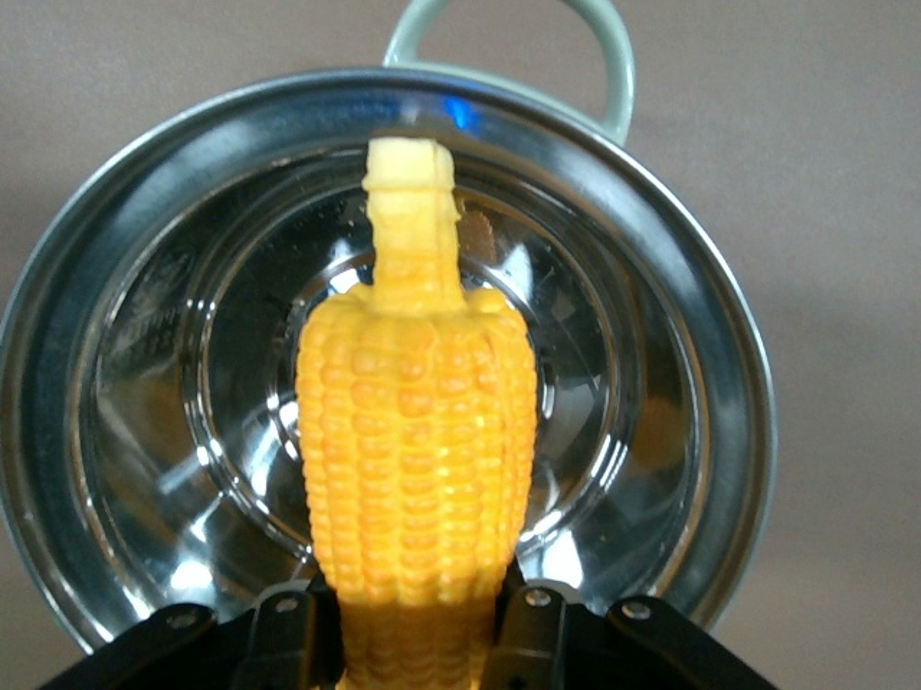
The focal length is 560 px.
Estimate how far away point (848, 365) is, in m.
0.300
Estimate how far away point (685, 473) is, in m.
0.170
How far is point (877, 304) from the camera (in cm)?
29.0
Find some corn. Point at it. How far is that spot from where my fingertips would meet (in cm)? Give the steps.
Where the fingertips would meet: pixel (427, 549), depth: about 16.4 cm
Corn: pixel (419, 447), depth: about 11.0 cm
Ahead = object depth - fingertip depth = 11.0 - 16.4 = -5.4 cm
Right of the fingertips: about 0.2 cm
Down from the fingertips: about -4.0 cm
Straight-line distance = sqrt(ahead^2 + right^2 + down^2) = sqrt((-5.4)^2 + 0.2^2 + (-4.0)^2) = 6.7 cm
